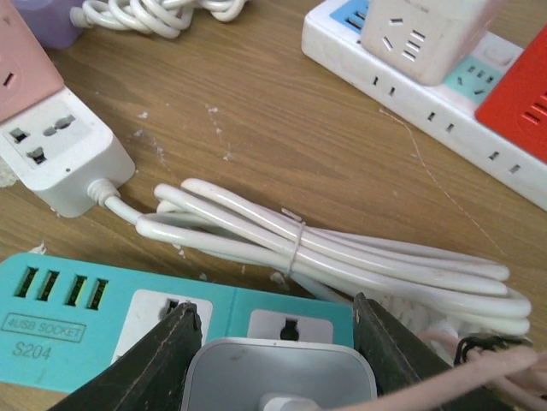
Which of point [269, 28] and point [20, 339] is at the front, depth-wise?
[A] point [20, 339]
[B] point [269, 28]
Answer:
[A] point [20, 339]
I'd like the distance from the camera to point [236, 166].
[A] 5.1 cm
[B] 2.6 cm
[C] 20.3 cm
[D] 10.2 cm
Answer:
[C] 20.3 cm
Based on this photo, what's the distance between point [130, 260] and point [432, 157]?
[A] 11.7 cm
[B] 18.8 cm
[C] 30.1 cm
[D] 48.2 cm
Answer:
[B] 18.8 cm
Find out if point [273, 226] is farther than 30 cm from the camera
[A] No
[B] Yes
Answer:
[A] No
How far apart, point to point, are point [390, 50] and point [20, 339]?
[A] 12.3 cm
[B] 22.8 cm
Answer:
[B] 22.8 cm
